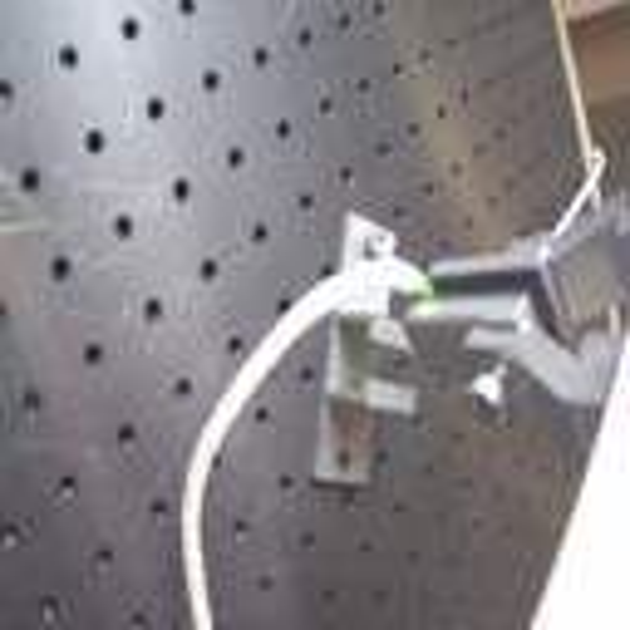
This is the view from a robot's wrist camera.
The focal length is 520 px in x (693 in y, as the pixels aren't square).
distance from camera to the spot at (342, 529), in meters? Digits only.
0.227

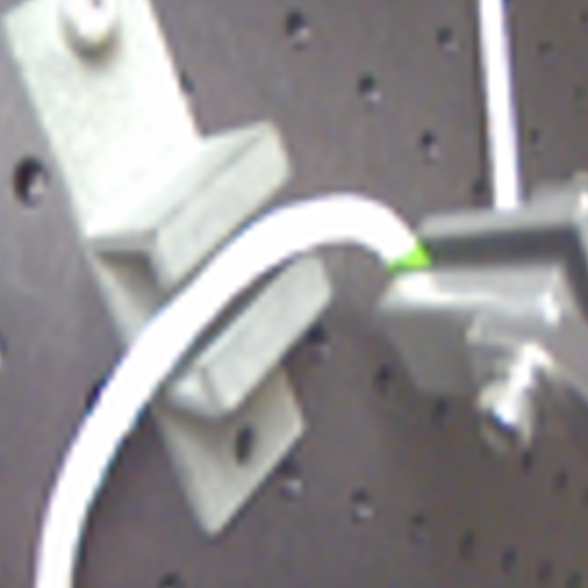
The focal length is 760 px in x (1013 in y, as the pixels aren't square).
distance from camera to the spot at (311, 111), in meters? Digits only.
0.172

